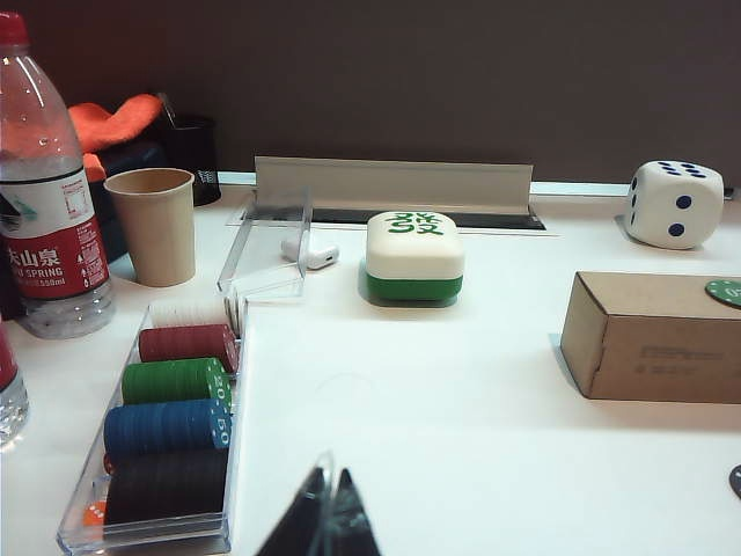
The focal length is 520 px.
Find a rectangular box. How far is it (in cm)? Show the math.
Position in the image: (646, 336)
Endpoints: (649, 400), (653, 275)
Apparent size = √((653 − 649)² + (400 − 275)²) = 125 px
True size ≈ 8.9 cm
Distance = focal length × true size ÷ apparent size = 520 × 8.9 ÷ 125 = 37.0 cm
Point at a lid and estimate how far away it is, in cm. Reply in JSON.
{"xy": [14, 34], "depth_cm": 33.3}
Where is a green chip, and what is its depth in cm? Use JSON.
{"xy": [724, 290], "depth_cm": 36.6}
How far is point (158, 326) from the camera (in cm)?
37.4
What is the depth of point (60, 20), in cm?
65.2
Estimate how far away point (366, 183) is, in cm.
71.3
